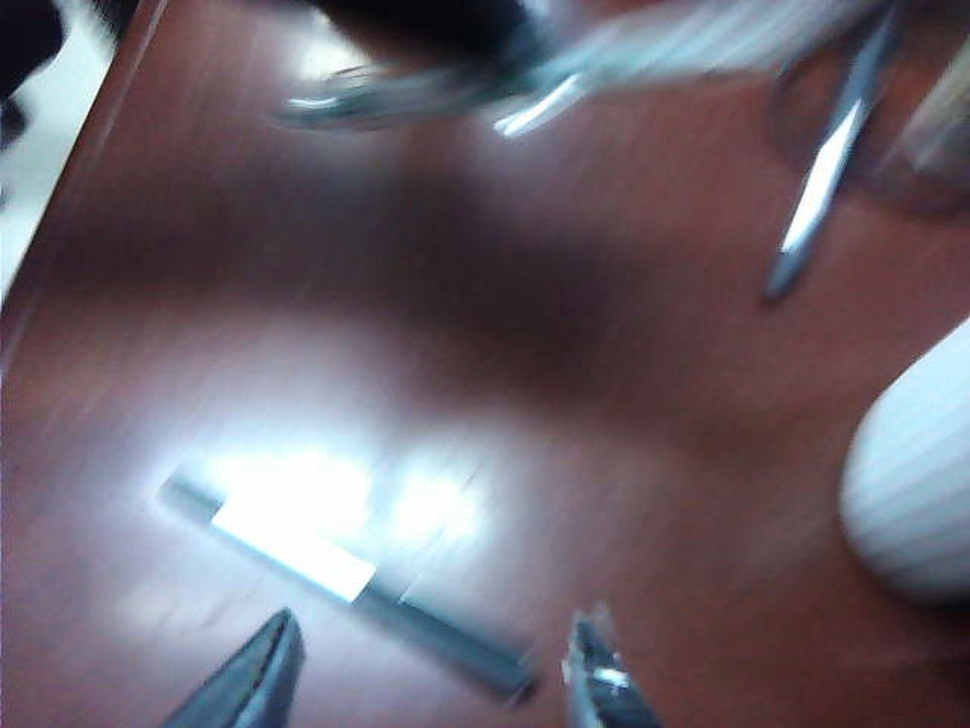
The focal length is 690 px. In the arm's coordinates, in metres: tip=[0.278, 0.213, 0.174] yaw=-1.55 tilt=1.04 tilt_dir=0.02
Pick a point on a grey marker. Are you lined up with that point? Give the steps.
Grey marker: at (350, 580)
Going straight down, the gripper lands at: (470, 687)
Error right in the image ≈ -0.039 m
Error up in the image ≈ 0.030 m
Image right, in the arm's axes = (cos(yaw), sin(yaw)) = (cos(-1.55), sin(-1.55)) = (0.021, -1.000)
Image up, in the arm's axes = (-sin(yaw), cos(yaw)) = (1.000, 0.021)
Move = error right × image right + error up × image up = -0.039 × (0.021, -1.000) + 0.030 × (1.000, 0.021) = (0.029, 0.040) m
New position = tip + move = (0.278, 0.213) + (0.029, 0.040) = (0.307, 0.253) m
Distance to move = √(0.029² + 0.040²) = 0.049 m
Lined up (within 0.02 m)? 0.049 ≥ 0.02, so no
